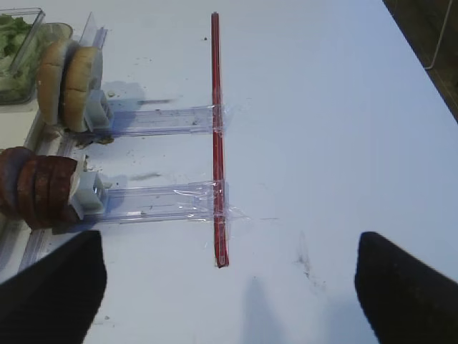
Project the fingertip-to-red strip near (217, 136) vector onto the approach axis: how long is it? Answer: ~24.8 cm.
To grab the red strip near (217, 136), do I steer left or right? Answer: Left.
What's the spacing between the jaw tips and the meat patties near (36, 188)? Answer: ~20.3 cm.
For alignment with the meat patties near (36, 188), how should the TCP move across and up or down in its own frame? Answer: 14.3 cm left / 4.0 cm down.
